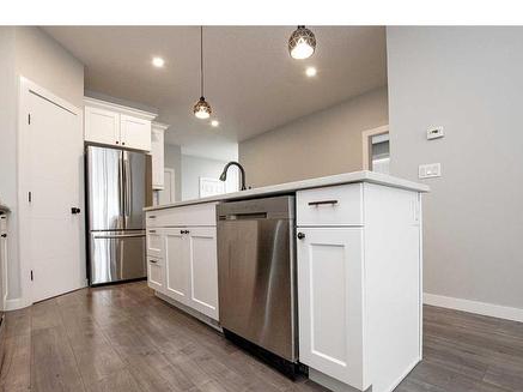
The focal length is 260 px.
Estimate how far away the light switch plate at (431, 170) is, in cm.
215.8
